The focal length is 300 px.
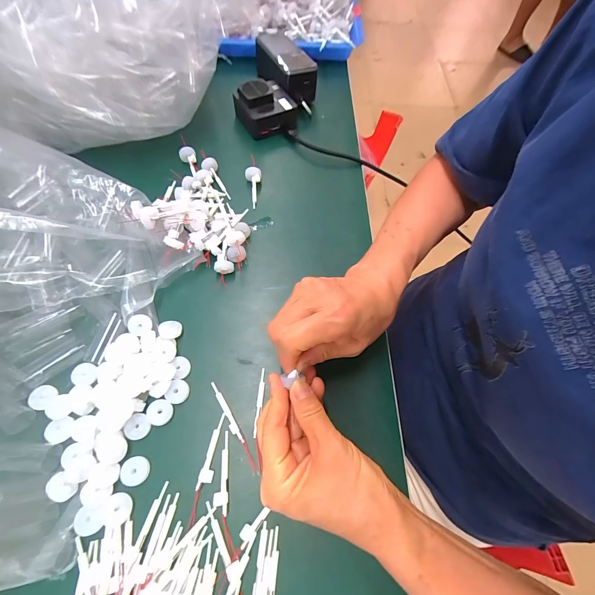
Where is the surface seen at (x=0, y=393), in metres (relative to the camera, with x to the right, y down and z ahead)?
(-0.260, 0.084, 0.254)

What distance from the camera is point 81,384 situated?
26.2cm

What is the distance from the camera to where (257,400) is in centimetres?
26.9

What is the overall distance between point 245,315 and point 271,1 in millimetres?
572

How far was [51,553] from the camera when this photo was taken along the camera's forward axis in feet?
0.681

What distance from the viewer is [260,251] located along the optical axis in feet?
1.139

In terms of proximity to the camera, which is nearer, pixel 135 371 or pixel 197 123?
pixel 135 371

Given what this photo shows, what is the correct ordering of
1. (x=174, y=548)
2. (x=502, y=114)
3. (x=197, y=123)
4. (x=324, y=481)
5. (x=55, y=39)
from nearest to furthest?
(x=324, y=481) < (x=174, y=548) < (x=502, y=114) < (x=55, y=39) < (x=197, y=123)

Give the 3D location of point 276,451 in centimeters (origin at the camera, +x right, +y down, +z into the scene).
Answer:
(-1.4, 10.4, 20.0)

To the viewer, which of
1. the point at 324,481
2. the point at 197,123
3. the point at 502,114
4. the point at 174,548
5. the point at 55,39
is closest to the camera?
the point at 324,481

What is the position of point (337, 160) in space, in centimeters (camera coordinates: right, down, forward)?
(5.6, -19.2, 41.5)

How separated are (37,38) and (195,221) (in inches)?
8.47

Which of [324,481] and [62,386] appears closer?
[324,481]

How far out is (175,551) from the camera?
0.699ft

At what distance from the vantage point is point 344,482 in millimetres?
183

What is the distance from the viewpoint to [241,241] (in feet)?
1.050

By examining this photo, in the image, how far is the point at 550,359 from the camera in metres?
0.173

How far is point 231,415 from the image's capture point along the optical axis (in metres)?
0.260

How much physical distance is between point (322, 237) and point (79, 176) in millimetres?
277

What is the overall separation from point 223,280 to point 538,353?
0.274 m

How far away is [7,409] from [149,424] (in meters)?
0.123

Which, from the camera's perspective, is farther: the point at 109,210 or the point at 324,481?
the point at 109,210

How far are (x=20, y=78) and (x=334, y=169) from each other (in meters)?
0.369
